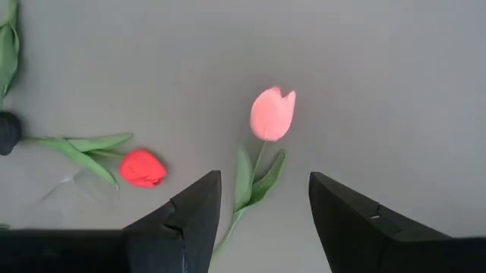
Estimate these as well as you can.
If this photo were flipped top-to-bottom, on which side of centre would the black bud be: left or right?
left
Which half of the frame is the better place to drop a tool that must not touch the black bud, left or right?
right
